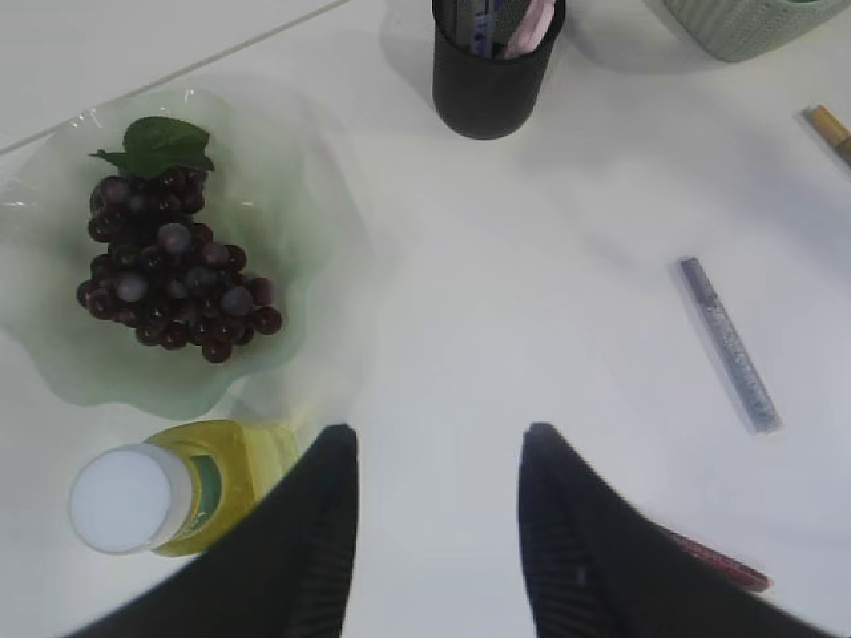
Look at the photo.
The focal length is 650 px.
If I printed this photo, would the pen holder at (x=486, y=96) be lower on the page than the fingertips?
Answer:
no
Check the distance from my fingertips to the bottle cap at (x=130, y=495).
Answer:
7 in
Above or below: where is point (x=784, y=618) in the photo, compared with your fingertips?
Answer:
below
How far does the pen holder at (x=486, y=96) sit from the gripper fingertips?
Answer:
14 in
